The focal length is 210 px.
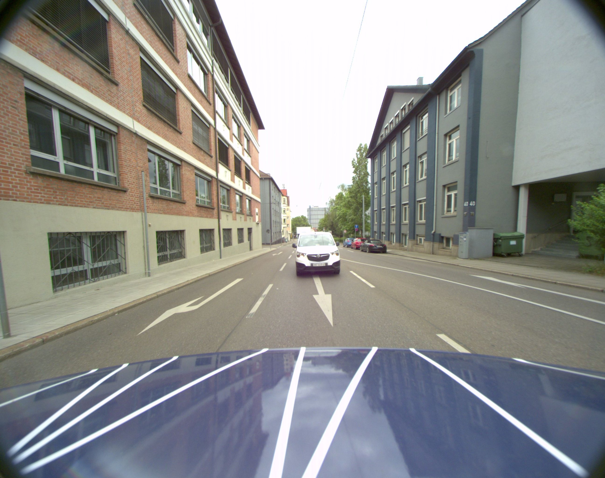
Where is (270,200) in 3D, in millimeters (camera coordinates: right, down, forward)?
(-6664, -8280, 43241)

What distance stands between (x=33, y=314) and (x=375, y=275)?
32.5 feet

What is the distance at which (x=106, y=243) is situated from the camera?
7463 millimetres

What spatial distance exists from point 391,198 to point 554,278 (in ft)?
61.0

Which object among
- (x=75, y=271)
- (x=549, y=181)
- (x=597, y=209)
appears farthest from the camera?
(x=549, y=181)

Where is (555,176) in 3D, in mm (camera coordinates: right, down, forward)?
(12982, -3341, 10933)

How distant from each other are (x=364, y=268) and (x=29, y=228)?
36.4 feet

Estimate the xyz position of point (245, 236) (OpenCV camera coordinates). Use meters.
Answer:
(-6.43, -0.54, 23.50)

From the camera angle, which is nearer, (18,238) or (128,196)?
(18,238)

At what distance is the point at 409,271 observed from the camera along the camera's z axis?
990 centimetres

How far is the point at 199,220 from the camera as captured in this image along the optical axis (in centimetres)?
1315

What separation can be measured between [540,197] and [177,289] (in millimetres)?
20502

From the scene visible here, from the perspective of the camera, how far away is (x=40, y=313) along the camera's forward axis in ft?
15.9

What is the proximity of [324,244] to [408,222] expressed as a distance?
49.9 ft

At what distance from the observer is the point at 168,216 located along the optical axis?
33.8 ft

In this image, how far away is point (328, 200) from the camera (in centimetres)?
6572

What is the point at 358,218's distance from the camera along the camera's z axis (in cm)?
4329

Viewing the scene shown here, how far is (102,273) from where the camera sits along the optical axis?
690 cm

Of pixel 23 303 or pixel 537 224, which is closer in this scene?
pixel 23 303

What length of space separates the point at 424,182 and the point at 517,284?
12996 mm

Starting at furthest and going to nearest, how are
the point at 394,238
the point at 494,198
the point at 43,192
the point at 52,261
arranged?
the point at 394,238 → the point at 494,198 → the point at 52,261 → the point at 43,192

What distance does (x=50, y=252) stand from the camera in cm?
549

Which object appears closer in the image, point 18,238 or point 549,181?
point 18,238
